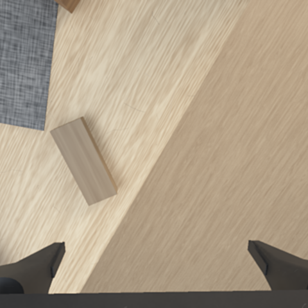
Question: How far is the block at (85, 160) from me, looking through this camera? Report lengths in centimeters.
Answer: 23.9 centimeters

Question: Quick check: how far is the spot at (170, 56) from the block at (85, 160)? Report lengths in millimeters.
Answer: 121 millimeters

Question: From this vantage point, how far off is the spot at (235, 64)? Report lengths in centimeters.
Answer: 114.9 centimeters

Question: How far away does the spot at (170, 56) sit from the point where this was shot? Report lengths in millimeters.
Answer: 238 millimeters

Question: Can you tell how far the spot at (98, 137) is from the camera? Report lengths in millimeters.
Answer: 251 millimeters

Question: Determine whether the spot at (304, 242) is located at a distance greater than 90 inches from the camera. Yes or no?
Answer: no

